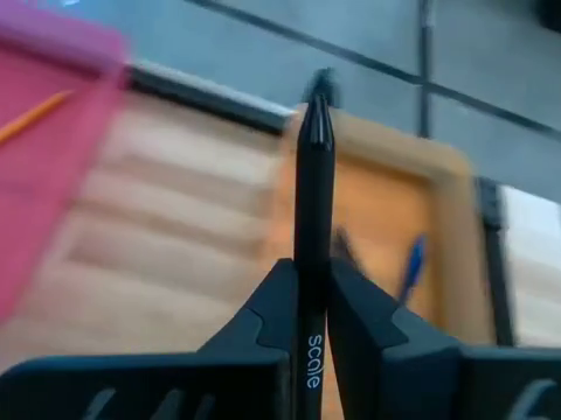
**How much distance lies between the orange bin located at 389,222 and the point at 32,57, point to point?**
39.5 centimetres

**The black pen located at 313,175 is less than 5 centimetres from camera, true? Write 1 for yes and 0 for no.**
0

**Which of the point at 299,16 and the orange bin located at 389,222 is at the front, depth-wise?**
The orange bin located at 389,222

**Depth reading at the point at 214,338?**
6.3 centimetres

**Please tell me the depth of the point at 221,200 as seen from the camera.**
36.1 centimetres

